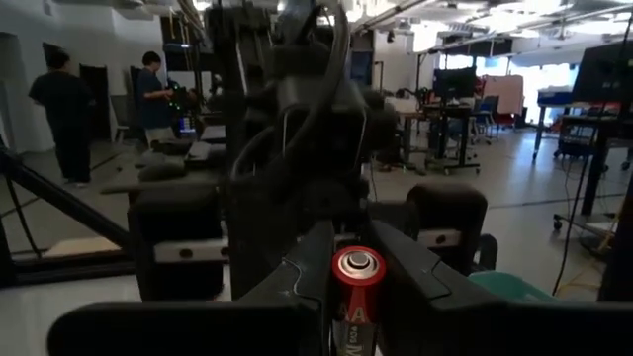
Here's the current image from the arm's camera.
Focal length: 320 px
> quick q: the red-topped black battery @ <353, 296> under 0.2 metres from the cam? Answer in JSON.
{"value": true}
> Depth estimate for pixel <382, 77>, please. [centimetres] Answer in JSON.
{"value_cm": 563.0}
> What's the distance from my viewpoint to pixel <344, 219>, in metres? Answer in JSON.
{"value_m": 0.170}
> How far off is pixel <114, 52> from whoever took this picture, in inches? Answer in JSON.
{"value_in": 204.3}
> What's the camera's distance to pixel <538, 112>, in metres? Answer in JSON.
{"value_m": 5.553}
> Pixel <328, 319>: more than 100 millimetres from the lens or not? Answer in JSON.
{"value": false}
